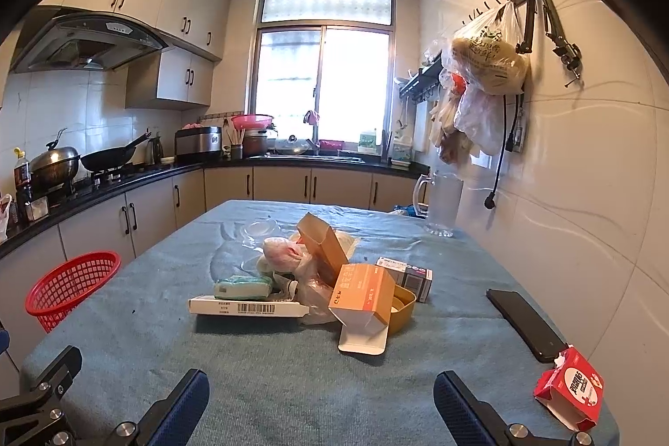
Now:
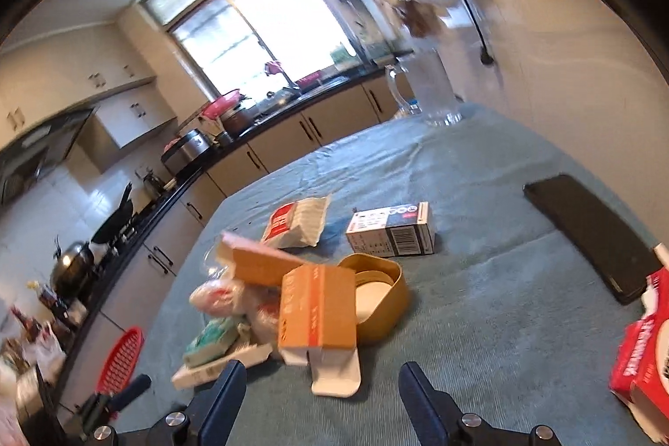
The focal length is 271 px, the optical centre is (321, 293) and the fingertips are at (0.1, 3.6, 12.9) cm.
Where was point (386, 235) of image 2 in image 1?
[402, 277]
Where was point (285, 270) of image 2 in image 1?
[343, 262]
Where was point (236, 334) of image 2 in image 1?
[273, 290]
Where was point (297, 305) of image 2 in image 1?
[354, 284]
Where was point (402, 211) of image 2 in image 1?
[415, 268]
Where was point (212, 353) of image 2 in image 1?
[253, 293]
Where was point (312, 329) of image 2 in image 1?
[367, 301]
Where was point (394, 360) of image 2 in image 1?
[402, 348]
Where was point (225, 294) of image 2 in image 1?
[295, 253]
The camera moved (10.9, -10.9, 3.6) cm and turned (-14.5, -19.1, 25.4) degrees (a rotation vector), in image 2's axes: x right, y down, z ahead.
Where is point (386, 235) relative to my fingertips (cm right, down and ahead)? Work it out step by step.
Same point in image 1: (402, 277)
Lens distortion: small
Without the rotation = (402, 277) rotated by (14.5, 19.1, -25.4) degrees = (487, 132)
Shift in y = 132 - 235 = -103 px
Pixels from centre = 132 - 293 = -161 px
Depth = (focal length · move down - pixels from centre · move ahead) / shift = (271 · (-10.9) - (-161) · 3.6) / (-103) = (-2953.9 - (-579.6)) / (-103) = -2374.3 / (-103) = 23.1 cm
Right of the camera ≈ 5.8 cm
Down from the camera ≈ -5.1 cm
From the fingertips = (right, down, depth) - fingertips = (5.8, -5.1, 23.1) - (0.1, 3.6, 12.9) = (5.7, -8.7, 10.2) cm
Between the fingers? no
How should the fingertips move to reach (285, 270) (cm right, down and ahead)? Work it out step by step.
Same point in image 1: (343, 262)
Lens distortion: small
Without the rotation = (343, 262) rotated by (14.5, 19.1, -25.4) degrees = (407, 155)
Shift in x = 407 - 285 = 122 px
Pixels from centre = 407 - 321 = 86 px
Depth = (focal length · move right - pixels from centre · move ahead) / shift = (271 · 10.9 - 86 · 3.6) / 122 = (2953.9 - 309.6) / 122 = 2644.3 / 122 = 21.7 cm
Right of the camera = (x - centre x) · depth / focal length = (285 - 321) · 21.7 / 271 = -2.9 cm
Down from the camera = (y - centre y) · depth / focal length = (270 - 293) · 21.7 / 271 = -1.8 cm
From the fingertips = (right, down, depth) - fingertips = (-2.9, -1.8, 21.7) - (0.1, 3.6, 12.9) = (-3.0, -5.4, 8.8) cm
Between the fingers? no
